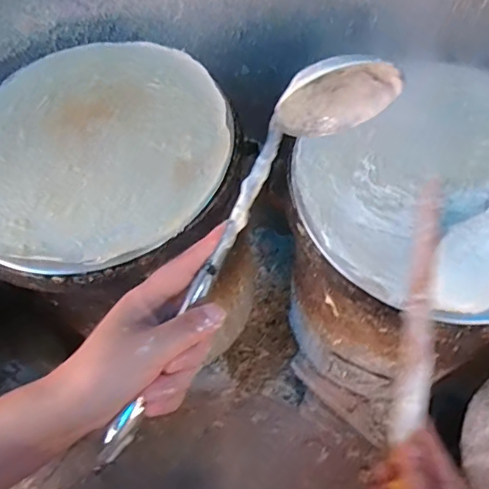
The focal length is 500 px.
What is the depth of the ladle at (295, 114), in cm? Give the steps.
Opposite edges: (399, 69), (98, 456)
Actual size ~ 34.3 cm
Size in the image = sqrt((399 - 98)**2 + (456 - 69)**2) = 490 px
Distance = focal length * actual size / size in the image = 500 * 34.3 / 490 = 35.0 cm
